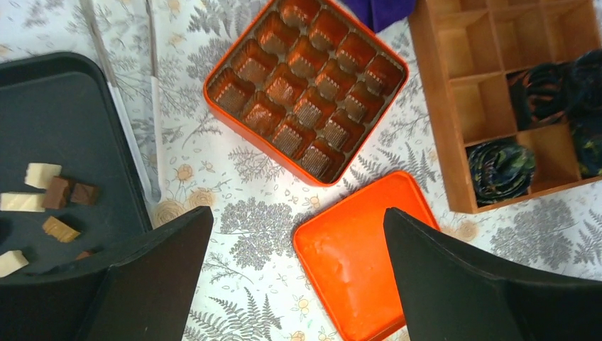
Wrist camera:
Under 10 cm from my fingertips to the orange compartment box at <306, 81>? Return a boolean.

false

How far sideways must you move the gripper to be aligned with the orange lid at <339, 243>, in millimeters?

right 50 mm

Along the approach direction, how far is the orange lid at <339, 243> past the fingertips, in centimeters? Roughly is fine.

10 cm

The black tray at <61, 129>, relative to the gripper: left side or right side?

left

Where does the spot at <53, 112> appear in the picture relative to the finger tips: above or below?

above

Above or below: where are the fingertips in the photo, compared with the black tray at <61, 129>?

below

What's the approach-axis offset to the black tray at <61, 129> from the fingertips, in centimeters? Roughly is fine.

18 cm

